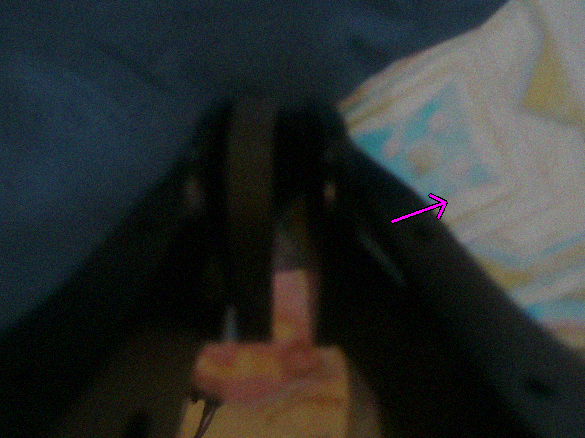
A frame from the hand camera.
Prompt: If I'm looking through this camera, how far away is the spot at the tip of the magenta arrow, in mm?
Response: 152

